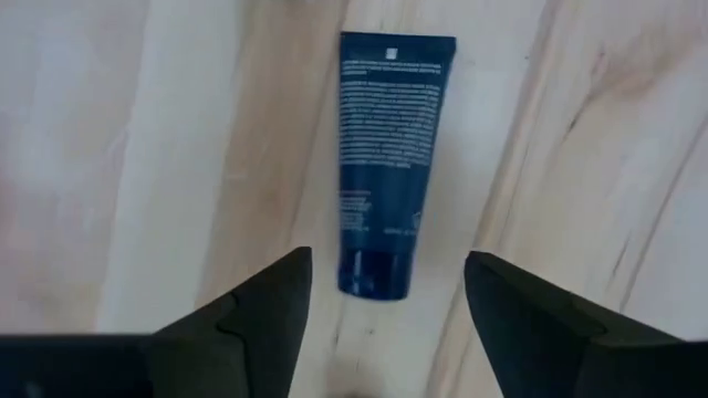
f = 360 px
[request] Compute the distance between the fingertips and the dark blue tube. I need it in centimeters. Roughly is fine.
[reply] 4 cm.
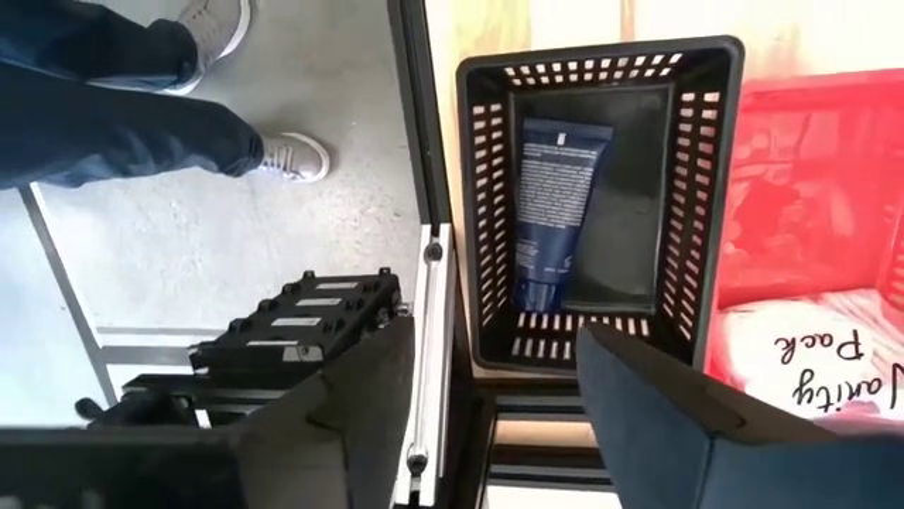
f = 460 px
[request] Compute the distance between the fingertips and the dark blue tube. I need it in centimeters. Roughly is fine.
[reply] 15 cm.
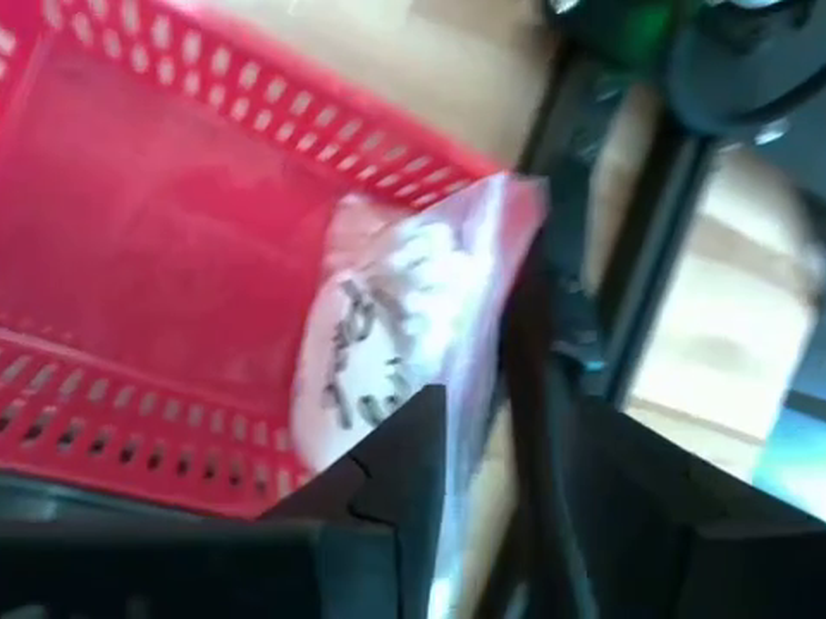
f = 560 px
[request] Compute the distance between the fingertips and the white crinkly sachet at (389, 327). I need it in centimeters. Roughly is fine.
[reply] 4 cm.
